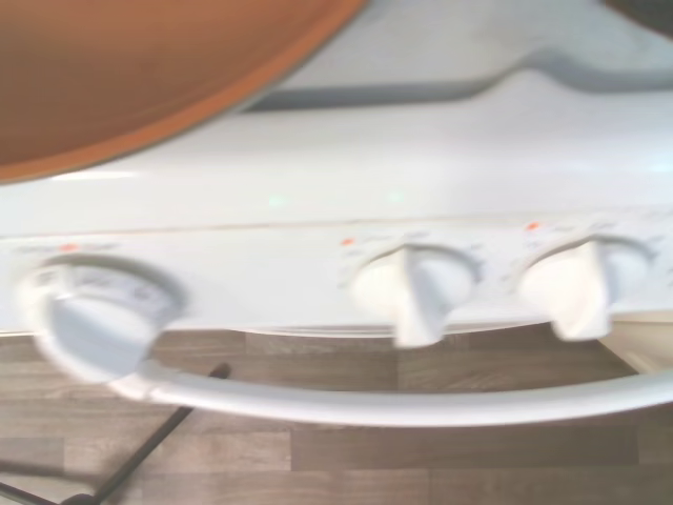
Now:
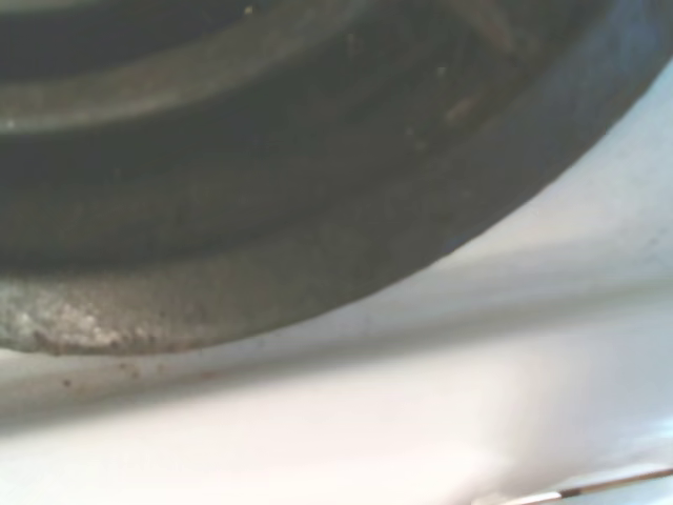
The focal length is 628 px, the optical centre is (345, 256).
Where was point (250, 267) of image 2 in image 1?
out of view
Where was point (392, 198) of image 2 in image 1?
out of view
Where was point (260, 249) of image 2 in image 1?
out of view
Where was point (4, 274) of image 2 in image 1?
out of view
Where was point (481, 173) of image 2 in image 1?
out of view
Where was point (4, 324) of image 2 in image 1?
out of view
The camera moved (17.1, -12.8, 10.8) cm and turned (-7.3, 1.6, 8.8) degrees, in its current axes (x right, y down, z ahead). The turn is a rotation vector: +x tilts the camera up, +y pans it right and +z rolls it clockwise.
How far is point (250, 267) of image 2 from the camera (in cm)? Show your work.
Same point in image 1: out of view, so can't triangulate
Depth by eye: about 9.7 cm
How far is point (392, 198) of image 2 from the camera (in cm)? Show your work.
Same point in image 1: out of view, so can't triangulate
Depth by eye: about 9.6 cm
